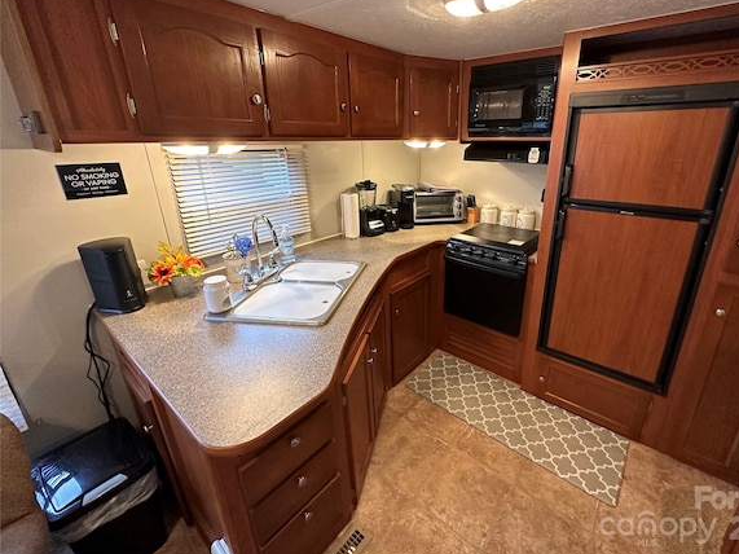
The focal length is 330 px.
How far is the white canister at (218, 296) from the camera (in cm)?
138.4
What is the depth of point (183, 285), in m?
1.544
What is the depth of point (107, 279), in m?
1.354
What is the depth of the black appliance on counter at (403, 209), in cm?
262.3
